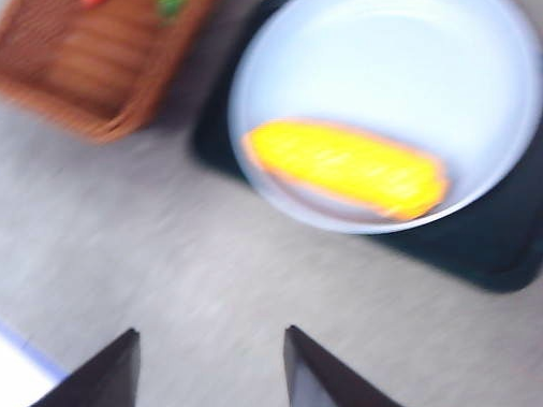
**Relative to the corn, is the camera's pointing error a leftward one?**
yes

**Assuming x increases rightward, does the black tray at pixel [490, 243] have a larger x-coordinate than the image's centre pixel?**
yes

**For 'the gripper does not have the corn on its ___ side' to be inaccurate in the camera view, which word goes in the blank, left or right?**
right

